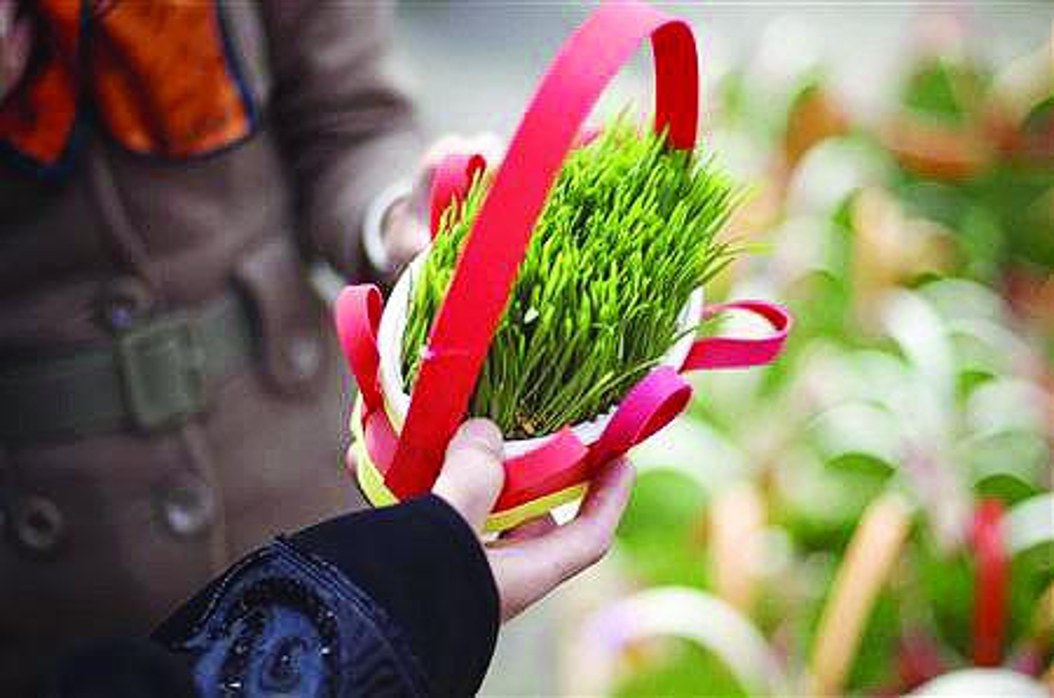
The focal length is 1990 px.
For the white pot, the width is 13.2 centimetres.
The physical width of the belt buckle comes out to 4.8 centimetres.
Side to side, the width of the green wheatgrass at [589, 279] is about 11.2 centimetres.
The green wheatgrass at [589, 279] lies at roughly 87.7 centimetres from the camera.
